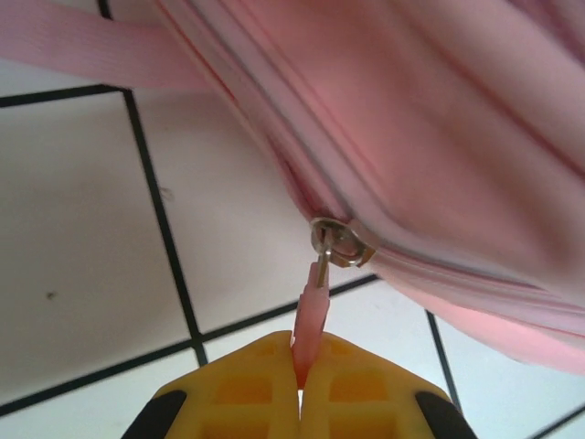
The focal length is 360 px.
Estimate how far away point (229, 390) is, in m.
0.071
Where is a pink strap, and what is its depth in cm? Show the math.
Location: (46, 34)
Edge pixels: (96, 80), (109, 20)
Size in pixels = √((109 - 96)² + (80 - 20)²) = 61 px
Actual size ≈ 2.4 cm
Depth = focal length · actual size / size in pixels = 360 · 2.4 / 61 = 14.2 cm
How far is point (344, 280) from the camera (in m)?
0.154
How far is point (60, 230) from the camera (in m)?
0.125
